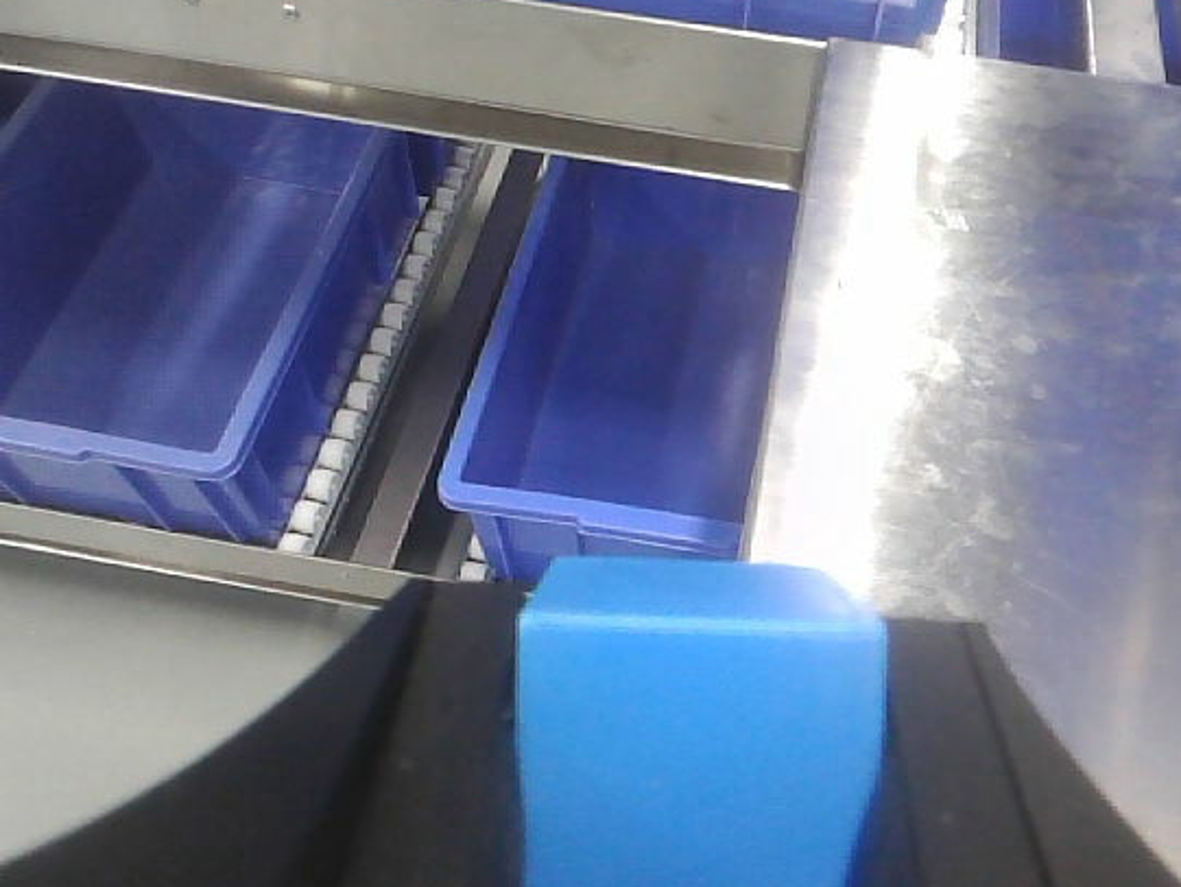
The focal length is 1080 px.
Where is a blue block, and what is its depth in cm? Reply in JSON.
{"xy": [701, 698], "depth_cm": 9.4}
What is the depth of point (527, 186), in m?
1.27
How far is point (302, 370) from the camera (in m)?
0.95
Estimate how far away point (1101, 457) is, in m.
0.35
